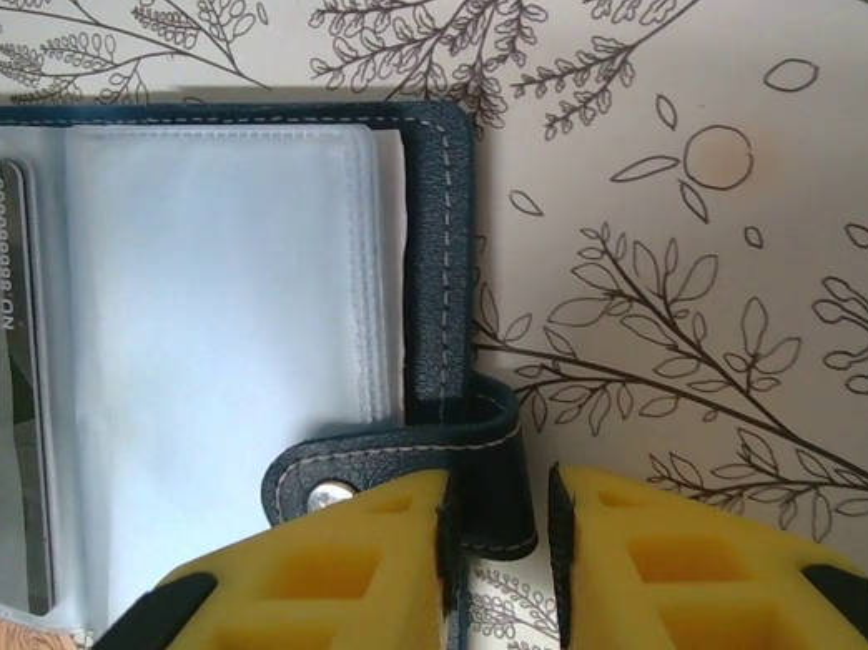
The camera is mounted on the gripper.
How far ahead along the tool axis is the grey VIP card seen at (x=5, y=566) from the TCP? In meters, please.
Approx. 0.017 meters.
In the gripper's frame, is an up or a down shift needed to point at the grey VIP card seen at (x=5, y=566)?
Down.
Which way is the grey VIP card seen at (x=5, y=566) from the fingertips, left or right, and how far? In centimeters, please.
9.5 centimeters left.
